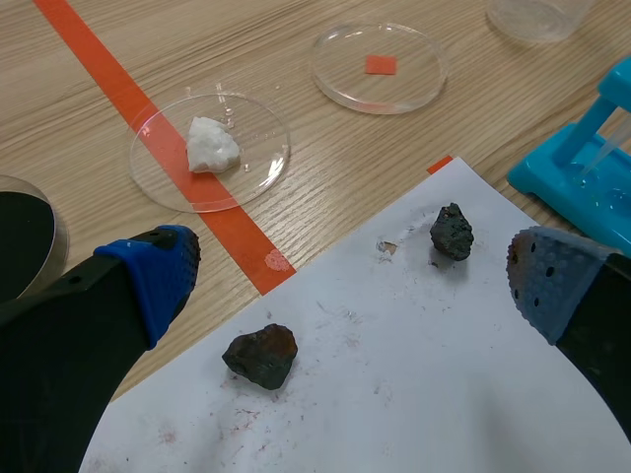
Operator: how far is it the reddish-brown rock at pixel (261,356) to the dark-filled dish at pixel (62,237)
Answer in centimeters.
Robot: approx 12.1 cm
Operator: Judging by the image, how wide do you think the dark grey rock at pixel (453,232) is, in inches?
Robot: 0.7 in or so.
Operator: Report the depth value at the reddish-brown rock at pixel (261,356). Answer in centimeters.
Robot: Roughly 14.9 cm from the viewpoint.
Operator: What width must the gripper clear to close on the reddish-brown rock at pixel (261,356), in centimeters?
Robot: Around 2.4 cm, I'd say.
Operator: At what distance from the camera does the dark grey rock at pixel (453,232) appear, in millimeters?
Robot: 179 mm or so.
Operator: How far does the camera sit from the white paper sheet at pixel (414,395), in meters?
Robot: Looks like 0.158 m.
